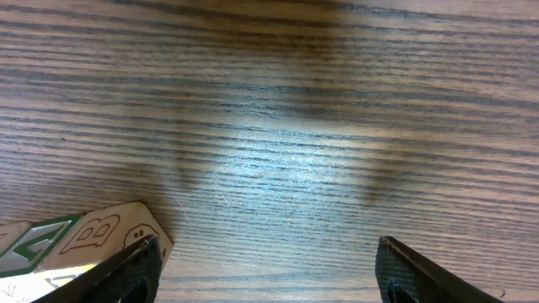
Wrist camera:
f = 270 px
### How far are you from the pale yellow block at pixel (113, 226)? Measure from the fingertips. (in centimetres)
5.9

